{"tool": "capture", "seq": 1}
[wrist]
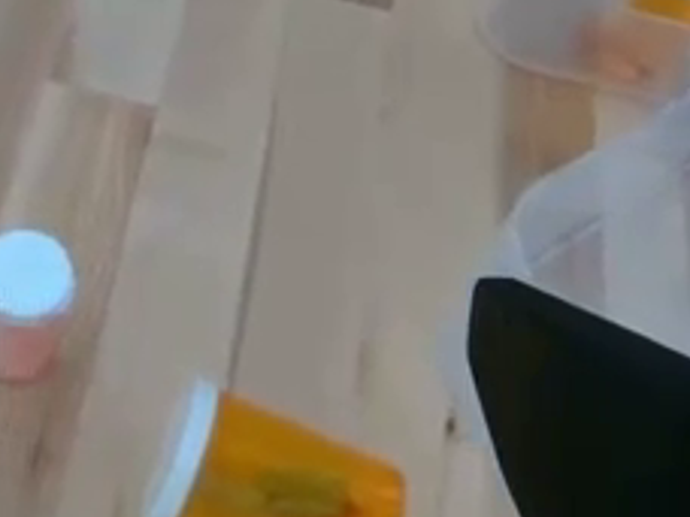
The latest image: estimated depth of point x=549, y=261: 0.40 metres.
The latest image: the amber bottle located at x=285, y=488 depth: 0.28 metres.
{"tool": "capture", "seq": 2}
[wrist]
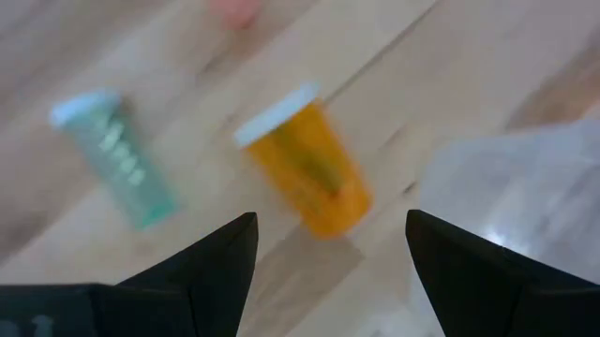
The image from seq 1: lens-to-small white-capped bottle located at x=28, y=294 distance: 0.26 metres.
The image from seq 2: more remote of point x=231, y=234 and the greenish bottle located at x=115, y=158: The greenish bottle located at x=115, y=158.
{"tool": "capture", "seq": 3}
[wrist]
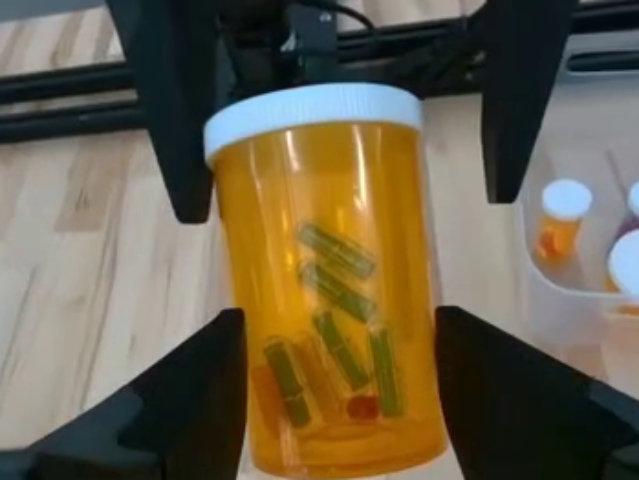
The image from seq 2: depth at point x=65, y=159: 0.15 metres.
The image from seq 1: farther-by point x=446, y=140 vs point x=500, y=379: 0.30 metres.
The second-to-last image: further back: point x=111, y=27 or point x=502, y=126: Point x=502, y=126.
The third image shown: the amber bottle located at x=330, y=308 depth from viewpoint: 0.10 metres.
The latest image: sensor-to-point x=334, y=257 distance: 0.10 metres.
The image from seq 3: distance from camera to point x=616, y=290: 0.33 metres.
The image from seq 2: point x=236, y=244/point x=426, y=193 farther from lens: Point x=426, y=193.
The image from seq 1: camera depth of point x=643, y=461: 0.08 metres.
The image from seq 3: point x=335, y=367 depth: 0.10 metres.
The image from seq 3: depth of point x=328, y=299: 0.10 metres.
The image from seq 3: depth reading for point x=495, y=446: 0.08 metres.
